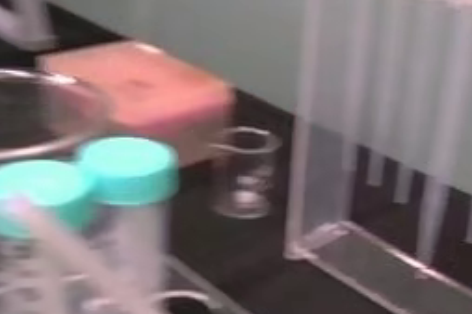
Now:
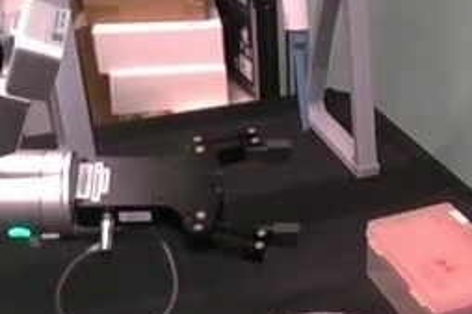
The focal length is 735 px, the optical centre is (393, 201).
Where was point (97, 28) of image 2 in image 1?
out of view
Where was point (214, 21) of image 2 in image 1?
out of view
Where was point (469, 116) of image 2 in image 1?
[155, 32]
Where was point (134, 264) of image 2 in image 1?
out of view
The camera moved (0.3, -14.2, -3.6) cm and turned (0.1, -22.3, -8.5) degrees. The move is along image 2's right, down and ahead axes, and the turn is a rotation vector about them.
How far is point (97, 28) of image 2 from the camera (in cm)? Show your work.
Match in image 1: out of view, so can't triangulate
Depth by eye ≈ 173.6 cm
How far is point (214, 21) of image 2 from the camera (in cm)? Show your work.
Match in image 1: out of view, so can't triangulate
Depth by eye ≈ 182.9 cm
